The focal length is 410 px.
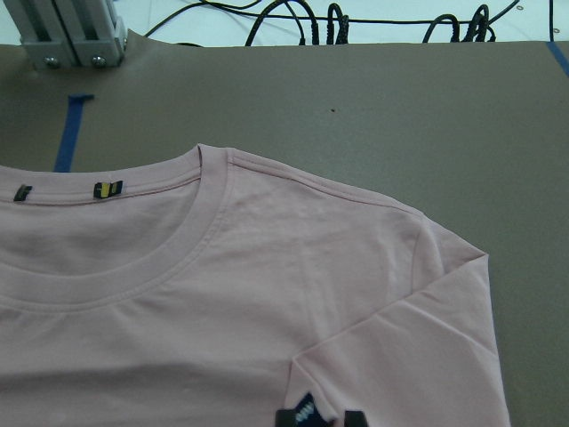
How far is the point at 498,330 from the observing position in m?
0.227

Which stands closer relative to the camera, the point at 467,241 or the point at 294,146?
the point at 467,241

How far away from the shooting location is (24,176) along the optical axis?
260 mm

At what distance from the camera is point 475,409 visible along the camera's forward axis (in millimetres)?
204

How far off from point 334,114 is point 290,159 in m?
0.057

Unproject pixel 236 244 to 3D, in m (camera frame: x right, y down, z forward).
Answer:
(-0.029, 0.019, 0.245)

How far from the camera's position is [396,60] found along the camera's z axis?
0.349 m

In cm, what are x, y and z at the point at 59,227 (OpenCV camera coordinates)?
(-13.4, 0.9, 24.3)

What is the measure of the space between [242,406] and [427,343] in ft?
0.334

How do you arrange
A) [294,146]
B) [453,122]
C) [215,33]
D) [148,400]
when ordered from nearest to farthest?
1. [148,400]
2. [294,146]
3. [453,122]
4. [215,33]

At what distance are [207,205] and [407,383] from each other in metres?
0.152

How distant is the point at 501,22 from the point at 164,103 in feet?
1.635

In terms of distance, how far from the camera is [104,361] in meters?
0.205

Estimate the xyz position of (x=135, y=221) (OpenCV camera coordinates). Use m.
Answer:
(-0.091, 0.005, 0.249)

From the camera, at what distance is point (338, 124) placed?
0.997ft

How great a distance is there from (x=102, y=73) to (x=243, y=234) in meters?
0.179

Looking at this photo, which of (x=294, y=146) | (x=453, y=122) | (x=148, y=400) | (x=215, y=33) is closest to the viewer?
(x=148, y=400)

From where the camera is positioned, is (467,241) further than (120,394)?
Yes

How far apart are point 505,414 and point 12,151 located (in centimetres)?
32.9

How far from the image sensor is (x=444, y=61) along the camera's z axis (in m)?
0.353

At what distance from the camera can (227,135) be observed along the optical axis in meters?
0.291

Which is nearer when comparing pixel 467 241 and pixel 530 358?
pixel 530 358

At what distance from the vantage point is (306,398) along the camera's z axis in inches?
7.90
